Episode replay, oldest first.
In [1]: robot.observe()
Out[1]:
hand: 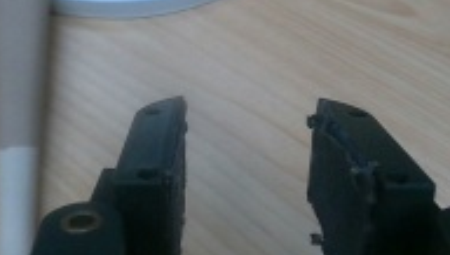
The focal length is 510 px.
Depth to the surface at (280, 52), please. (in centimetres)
about 23.8 cm

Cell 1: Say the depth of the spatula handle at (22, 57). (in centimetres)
about 19.6 cm

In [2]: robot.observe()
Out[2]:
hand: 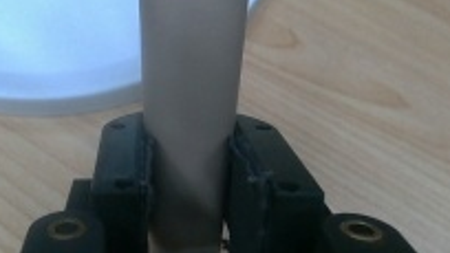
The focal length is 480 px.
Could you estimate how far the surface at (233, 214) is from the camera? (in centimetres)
about 9.2 cm

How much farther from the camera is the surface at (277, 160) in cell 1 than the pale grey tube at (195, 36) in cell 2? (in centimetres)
13.7 cm

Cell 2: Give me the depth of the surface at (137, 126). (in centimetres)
about 9.3 cm

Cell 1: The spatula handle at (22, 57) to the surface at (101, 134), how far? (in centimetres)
about 4.4 cm

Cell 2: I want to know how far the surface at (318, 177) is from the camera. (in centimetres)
about 18.8 cm

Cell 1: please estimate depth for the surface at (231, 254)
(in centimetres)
about 19.4 cm

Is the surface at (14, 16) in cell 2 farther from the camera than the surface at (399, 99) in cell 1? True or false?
false

